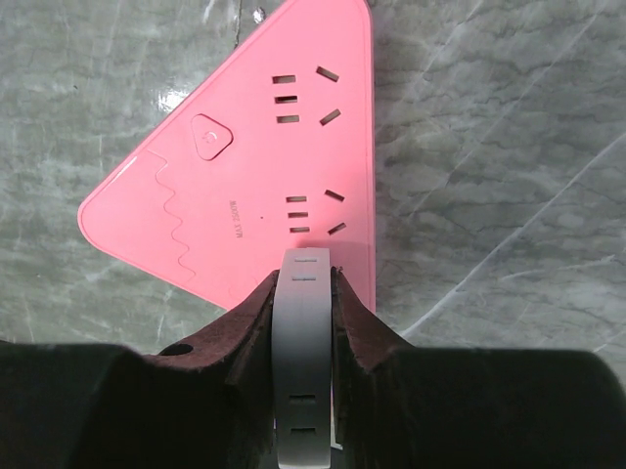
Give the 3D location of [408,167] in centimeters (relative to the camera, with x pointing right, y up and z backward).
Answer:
(3.8, 2.8, -16.4)

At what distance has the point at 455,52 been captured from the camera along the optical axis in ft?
0.459

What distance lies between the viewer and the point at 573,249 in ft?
0.545

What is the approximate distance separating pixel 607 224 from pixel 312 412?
16.2cm

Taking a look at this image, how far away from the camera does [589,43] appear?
5.14 inches

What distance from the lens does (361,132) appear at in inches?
4.97

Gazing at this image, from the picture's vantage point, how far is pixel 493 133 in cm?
15.0

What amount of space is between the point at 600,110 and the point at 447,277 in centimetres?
9.1

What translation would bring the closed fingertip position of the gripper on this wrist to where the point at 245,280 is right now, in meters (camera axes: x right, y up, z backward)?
(-0.026, -0.001, -0.009)

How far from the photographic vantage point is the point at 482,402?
0.102 ft

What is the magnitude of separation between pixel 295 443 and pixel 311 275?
0.153 ft

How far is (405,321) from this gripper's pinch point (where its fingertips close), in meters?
0.080

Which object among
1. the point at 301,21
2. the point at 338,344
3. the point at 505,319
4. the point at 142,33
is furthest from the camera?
the point at 505,319

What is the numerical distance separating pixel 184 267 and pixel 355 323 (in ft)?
0.301

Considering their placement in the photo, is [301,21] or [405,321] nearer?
[301,21]

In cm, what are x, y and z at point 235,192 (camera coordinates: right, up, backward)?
(-3.1, 1.5, -14.1)

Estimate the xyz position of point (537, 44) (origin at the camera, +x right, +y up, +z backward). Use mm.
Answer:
(76, 66, -134)

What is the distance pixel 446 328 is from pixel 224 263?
0.120 m

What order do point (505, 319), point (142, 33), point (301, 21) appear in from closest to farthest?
point (301, 21) < point (142, 33) < point (505, 319)

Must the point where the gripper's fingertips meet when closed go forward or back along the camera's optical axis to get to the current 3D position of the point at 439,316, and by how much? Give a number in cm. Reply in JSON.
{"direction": "forward", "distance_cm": 4.8}

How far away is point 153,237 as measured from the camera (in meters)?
0.153

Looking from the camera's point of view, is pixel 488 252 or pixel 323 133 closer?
pixel 323 133

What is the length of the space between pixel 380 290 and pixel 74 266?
18.7cm

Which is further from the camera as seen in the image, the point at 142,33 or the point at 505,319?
the point at 505,319

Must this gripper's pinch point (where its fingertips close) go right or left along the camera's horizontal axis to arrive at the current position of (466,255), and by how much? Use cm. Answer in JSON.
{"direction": "right", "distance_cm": 7.3}

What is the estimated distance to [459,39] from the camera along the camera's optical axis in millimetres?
138

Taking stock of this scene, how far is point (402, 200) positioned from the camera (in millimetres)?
172
